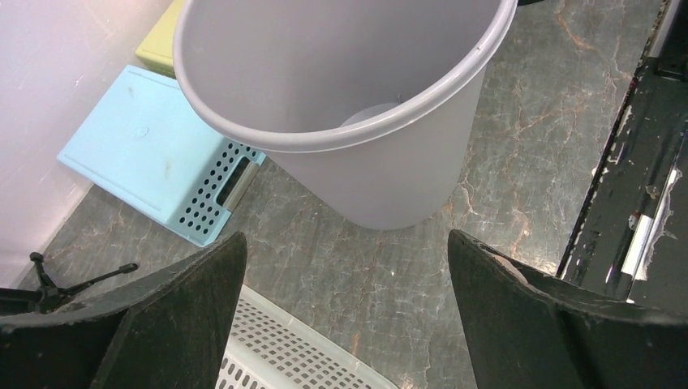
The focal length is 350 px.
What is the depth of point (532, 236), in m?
0.400
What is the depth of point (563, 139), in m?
0.431
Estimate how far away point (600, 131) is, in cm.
42.3
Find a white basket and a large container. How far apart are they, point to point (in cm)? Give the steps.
White basket: at (280, 356), depth ≈ 35.2 cm
Large container: at (335, 81), depth ≈ 45.4 cm
Gap in the image plane ≈ 31.5 cm
Depth gap = 45.4 - 35.2 = 10.2 cm
Distance = sqrt(gap in the image plane^2 + depth gap^2) = sqrt(31.5^2 + 10.2^2) = 33.1 cm
